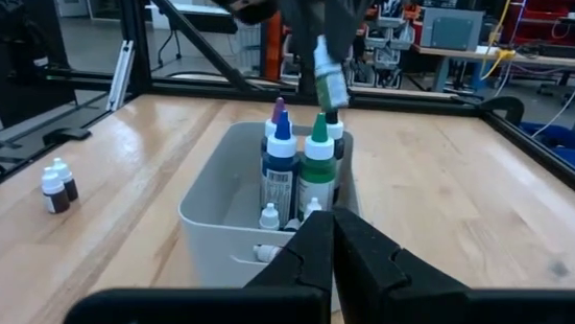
Question: What is the depth value of the green food coloring bottle at (326, 82)?
Answer: 212 millimeters

Question: Compute the depth of the point at (568, 65) in camera coordinates.
Answer: 2025 millimeters

Question: What's the camera depth reading for the upright bottles at (296, 164)?
Answer: 318 millimeters

Question: How much deeper does the point at (263, 116) sit in the image than the point at (417, 184)?
Answer: 199 millimeters

Question: How far away from the viewer does the point at (167, 146) sit?
Answer: 508 millimeters

Question: Does the point at (237, 71) lie beyond 1100 millimeters of the camera? (yes/no)
Answer: No

